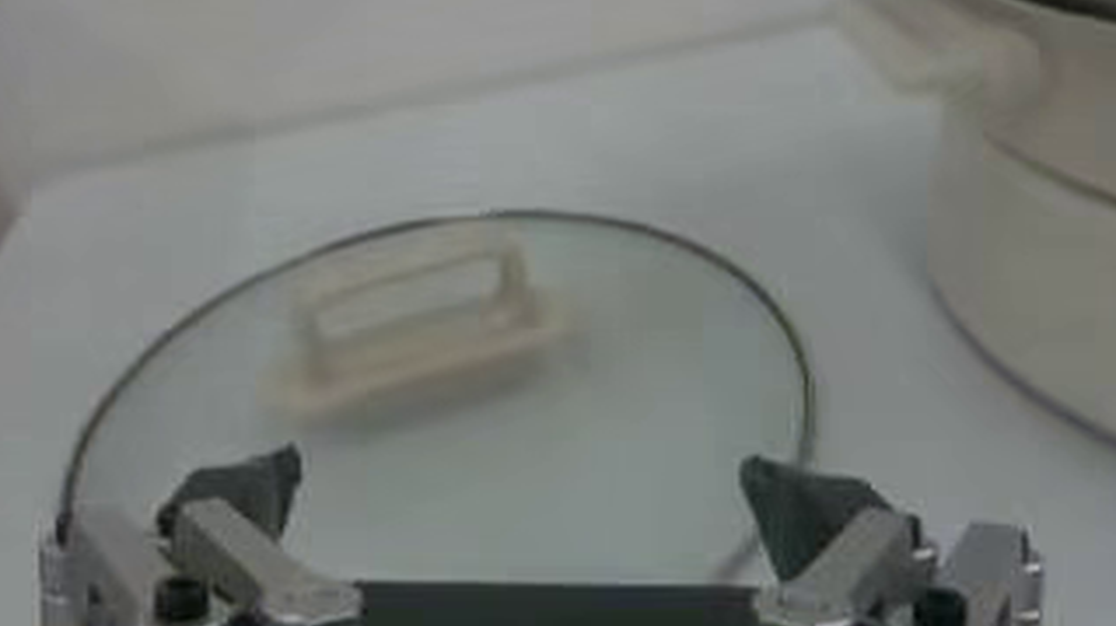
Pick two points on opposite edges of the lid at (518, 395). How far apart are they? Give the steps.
Real span ≈ 28.3 cm
Edges: (111, 390), (811, 399)
Span in the image = √((811 − 111)² + (399 − 390)²) = 700 px
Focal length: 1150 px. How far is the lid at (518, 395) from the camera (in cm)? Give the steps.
Depth = focal length × real span ÷ span in the image = 1150 × 28.3 ÷ 700 = 46.5 cm
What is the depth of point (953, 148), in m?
0.402
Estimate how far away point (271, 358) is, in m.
0.483
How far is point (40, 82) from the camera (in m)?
0.685
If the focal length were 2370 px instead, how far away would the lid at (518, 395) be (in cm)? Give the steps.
Depth = focal length × real span ÷ span in the image = 2370 × 28.3 ÷ 700 = 95.8 cm
